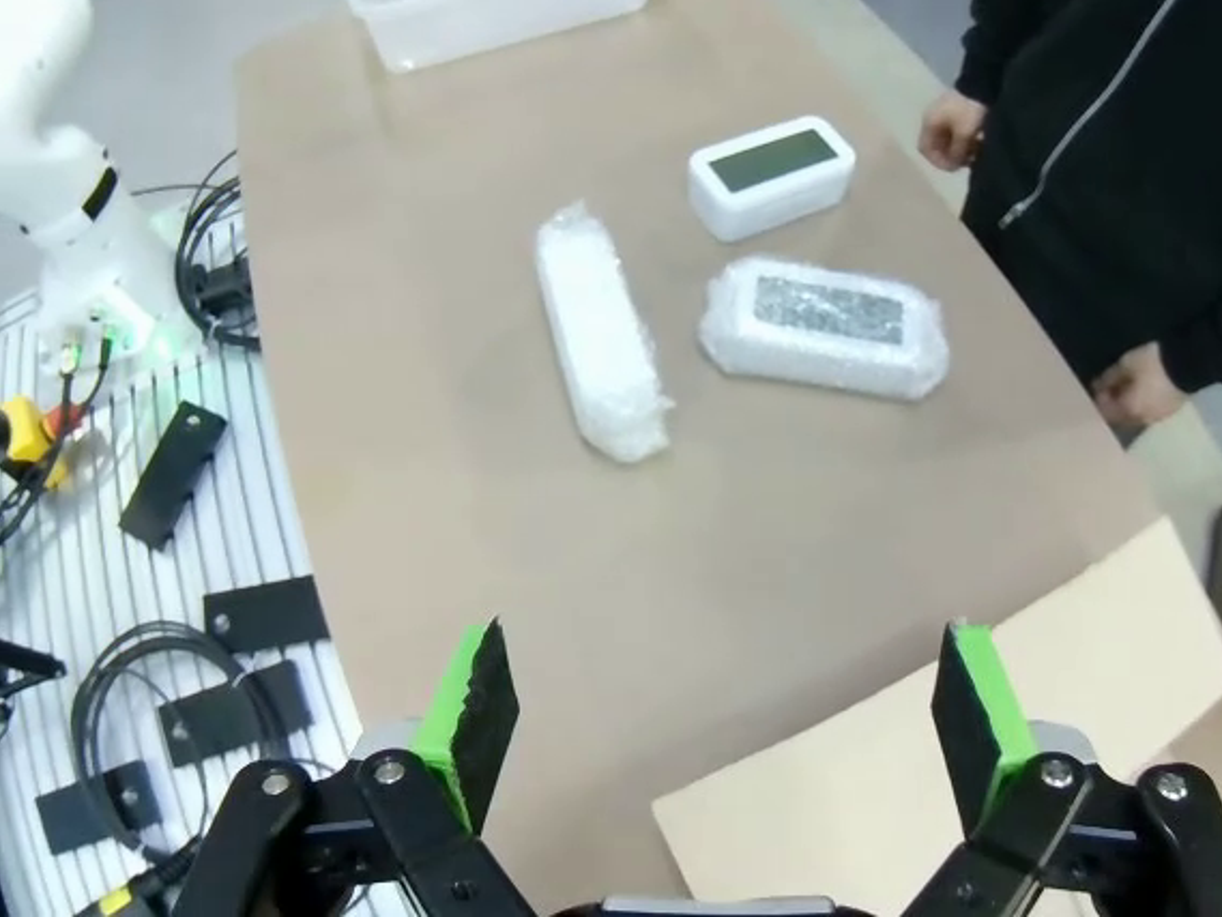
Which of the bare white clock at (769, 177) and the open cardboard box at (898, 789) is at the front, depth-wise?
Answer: The open cardboard box
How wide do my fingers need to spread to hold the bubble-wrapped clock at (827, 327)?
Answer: 8.1 centimetres
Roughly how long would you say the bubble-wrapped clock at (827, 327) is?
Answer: 17.6 centimetres
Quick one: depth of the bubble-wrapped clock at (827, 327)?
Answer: 53.9 centimetres
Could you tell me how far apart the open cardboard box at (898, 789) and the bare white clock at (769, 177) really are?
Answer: 46.2 centimetres
